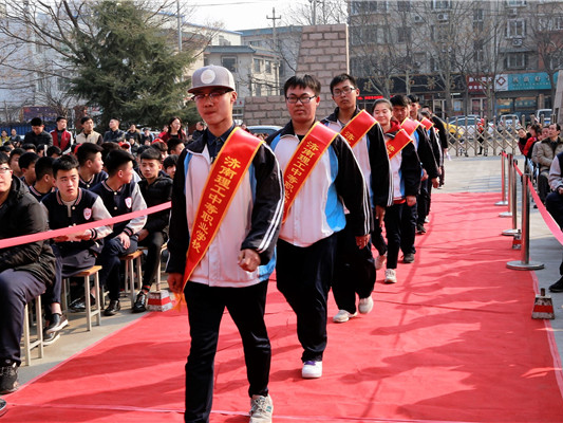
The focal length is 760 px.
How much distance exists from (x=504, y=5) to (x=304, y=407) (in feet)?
142

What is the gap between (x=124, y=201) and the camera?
6.98 m

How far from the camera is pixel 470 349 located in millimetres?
5136

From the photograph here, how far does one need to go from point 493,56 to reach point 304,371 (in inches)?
1747

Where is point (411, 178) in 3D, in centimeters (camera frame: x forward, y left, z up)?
(737, -126, 32)

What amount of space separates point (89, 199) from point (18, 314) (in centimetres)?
172

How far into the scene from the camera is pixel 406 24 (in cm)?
4325

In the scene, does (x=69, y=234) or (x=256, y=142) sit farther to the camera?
(x=69, y=234)

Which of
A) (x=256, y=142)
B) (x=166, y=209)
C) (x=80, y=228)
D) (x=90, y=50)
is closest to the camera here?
(x=256, y=142)

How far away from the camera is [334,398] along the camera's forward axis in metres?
4.27

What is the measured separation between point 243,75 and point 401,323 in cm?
6049

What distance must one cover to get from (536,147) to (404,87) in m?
33.7

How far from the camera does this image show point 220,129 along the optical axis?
373 cm

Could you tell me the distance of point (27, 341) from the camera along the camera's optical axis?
5.20m

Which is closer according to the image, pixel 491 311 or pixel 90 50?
pixel 491 311

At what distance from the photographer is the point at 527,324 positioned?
5706 mm

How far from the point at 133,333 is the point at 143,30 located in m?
22.2

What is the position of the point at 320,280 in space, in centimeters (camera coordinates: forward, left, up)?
(460, -24, -42)

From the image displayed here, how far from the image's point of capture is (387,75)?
140 ft

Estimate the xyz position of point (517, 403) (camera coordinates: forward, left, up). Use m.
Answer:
(4.10, -1.28, -1.04)

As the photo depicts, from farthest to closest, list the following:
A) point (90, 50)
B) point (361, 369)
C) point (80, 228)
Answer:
point (90, 50)
point (80, 228)
point (361, 369)

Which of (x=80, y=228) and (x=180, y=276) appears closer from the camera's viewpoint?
(x=180, y=276)

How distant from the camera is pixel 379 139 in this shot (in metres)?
5.81
